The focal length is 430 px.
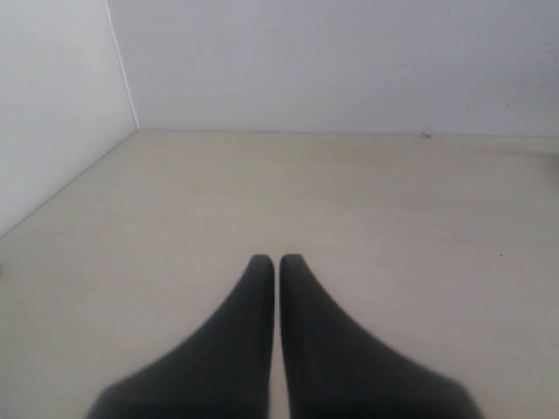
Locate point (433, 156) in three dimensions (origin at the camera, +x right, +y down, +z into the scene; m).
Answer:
(0.223, -0.048, 0.617)

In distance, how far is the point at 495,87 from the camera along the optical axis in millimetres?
631

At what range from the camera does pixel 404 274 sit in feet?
1.345

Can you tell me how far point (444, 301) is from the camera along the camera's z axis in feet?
1.237

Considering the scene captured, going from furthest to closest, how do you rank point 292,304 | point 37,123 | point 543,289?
point 37,123, point 543,289, point 292,304

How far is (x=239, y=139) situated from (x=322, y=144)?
145 millimetres

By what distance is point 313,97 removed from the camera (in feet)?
2.300

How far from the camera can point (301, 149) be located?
675 mm

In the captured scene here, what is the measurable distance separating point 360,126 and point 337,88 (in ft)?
0.241

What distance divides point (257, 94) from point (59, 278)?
1.365ft

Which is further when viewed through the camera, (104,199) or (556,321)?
(104,199)

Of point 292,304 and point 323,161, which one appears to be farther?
point 323,161

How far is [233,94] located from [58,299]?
0.432 meters

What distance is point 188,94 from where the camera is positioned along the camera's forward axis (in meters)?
0.755

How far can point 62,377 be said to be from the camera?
0.345m

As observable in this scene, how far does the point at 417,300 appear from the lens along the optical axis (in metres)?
0.381

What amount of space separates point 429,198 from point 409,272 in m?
0.142

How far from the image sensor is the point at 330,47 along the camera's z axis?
652mm

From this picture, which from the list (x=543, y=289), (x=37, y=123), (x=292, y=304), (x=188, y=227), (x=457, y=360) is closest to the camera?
(x=292, y=304)

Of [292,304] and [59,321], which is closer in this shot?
[292,304]

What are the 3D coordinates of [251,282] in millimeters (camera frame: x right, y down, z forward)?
(-6, 21, 96)

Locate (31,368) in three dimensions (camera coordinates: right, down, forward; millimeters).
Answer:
(-203, 147, 356)

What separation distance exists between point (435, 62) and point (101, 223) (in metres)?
0.511
